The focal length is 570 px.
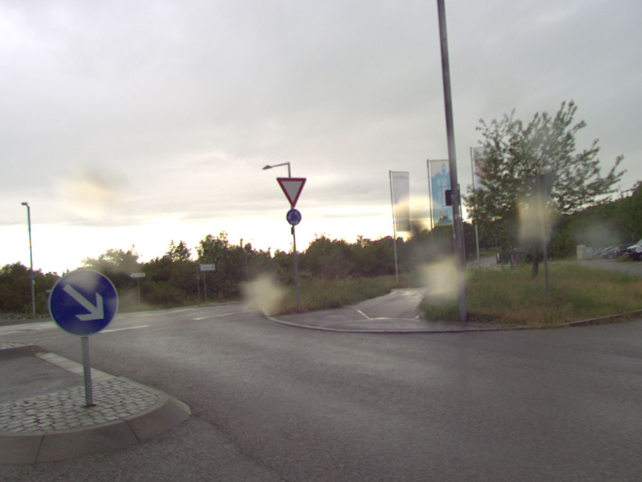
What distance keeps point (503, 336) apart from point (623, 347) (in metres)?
1.77

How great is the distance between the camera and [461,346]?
8.48m

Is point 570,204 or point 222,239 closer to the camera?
point 570,204

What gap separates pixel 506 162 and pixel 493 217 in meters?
2.77

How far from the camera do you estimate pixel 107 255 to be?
184 feet

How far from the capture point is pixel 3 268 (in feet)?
175

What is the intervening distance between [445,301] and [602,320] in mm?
3289

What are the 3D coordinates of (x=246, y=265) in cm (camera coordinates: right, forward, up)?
(-857, 6525, -279)

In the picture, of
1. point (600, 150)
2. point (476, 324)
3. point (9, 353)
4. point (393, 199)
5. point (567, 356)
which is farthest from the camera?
point (393, 199)

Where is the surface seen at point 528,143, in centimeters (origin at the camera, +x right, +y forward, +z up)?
(834, 2286, 378)

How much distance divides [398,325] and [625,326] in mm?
4042

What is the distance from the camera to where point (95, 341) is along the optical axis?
10352 millimetres

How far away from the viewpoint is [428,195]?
35489mm

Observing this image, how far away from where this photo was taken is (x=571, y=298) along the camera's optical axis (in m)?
11.0

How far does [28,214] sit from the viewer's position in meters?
42.6

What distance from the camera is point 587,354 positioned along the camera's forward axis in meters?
7.55

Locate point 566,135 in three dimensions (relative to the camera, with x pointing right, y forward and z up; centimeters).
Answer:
(1025, 2373, 426)

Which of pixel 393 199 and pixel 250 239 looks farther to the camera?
pixel 250 239

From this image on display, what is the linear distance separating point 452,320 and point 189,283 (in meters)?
47.5

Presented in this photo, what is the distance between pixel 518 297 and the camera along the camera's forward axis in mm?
11287

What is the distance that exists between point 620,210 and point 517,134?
37.6 metres

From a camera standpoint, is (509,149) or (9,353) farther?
(509,149)

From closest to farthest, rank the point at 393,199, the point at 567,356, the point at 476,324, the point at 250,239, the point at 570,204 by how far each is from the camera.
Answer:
the point at 567,356
the point at 476,324
the point at 570,204
the point at 393,199
the point at 250,239
